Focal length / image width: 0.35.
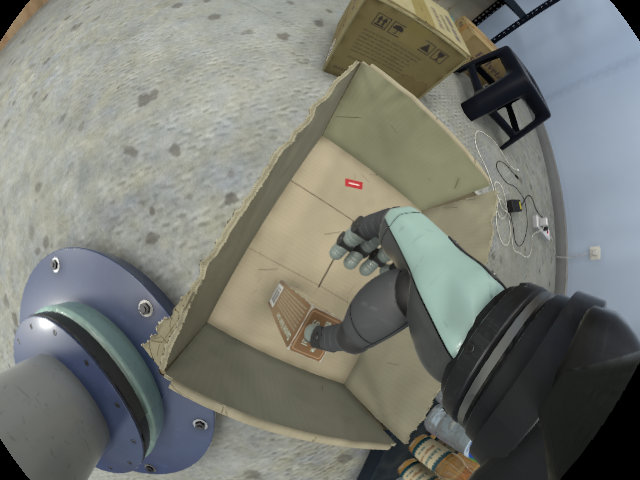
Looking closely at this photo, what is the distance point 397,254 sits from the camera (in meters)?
0.107

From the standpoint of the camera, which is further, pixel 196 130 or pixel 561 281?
pixel 561 281

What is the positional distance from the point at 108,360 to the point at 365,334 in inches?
12.73

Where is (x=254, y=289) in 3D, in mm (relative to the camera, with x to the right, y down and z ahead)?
(-106, 80, 351)

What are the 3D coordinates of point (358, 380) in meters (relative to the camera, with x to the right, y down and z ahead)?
(0.071, 0.257, 0.357)

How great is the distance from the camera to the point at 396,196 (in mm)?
462

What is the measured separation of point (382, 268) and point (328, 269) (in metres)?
0.191

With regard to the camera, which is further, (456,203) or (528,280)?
(528,280)

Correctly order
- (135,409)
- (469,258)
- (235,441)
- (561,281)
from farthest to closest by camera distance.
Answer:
(561,281) > (235,441) > (135,409) > (469,258)

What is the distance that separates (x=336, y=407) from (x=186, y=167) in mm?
456

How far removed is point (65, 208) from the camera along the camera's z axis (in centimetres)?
23.9

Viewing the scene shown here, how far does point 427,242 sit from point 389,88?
0.281m

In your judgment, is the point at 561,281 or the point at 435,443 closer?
the point at 435,443

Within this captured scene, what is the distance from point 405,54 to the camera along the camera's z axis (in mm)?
348

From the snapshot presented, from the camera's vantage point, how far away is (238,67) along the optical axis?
0.383m

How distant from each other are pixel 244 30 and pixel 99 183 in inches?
20.20

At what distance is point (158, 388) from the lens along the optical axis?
24.2 centimetres

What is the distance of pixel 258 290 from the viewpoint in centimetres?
35.3

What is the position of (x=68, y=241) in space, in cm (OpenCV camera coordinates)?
(-48.0, 0.3, 24.0)

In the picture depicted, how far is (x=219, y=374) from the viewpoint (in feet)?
0.649

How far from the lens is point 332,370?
377 millimetres

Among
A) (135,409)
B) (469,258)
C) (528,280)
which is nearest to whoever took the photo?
(469,258)

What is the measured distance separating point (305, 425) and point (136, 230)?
1.259 feet
